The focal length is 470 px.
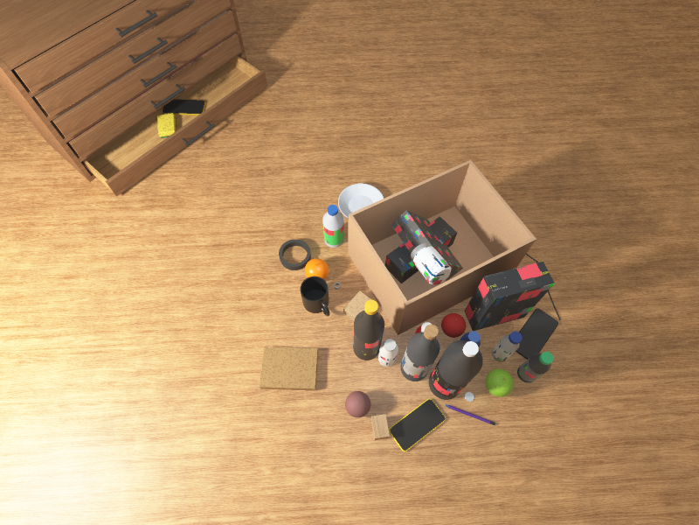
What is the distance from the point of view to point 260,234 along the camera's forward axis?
4.936 feet

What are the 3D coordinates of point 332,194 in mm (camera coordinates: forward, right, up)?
(1577, -57, 225)

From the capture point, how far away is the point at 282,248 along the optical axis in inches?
57.22

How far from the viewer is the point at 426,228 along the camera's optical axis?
1.390 metres

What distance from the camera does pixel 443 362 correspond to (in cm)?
109.2

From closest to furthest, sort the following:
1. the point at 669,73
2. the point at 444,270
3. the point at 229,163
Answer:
the point at 444,270 < the point at 229,163 < the point at 669,73

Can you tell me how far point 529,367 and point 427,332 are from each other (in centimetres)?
36.1

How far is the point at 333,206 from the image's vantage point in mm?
1351

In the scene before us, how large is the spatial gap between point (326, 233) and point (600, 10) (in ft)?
5.359

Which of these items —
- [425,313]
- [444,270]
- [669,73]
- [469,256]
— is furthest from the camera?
[669,73]

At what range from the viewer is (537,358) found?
3.894 ft

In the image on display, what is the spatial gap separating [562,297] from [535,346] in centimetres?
19.0

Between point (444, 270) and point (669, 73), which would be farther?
point (669, 73)

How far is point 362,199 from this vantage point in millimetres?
1563

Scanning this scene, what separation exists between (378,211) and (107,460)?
3.124ft

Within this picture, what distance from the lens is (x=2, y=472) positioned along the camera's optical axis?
117.8 centimetres

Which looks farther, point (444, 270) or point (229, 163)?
point (229, 163)

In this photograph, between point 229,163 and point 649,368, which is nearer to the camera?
point 649,368

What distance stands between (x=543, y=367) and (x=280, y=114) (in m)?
1.232

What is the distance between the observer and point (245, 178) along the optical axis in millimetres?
1607

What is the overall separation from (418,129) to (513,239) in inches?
23.69

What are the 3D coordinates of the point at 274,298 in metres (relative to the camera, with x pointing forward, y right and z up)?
(1.401, -0.221, -0.107)

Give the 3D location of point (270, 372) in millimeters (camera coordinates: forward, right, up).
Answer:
(1273, -213, -295)
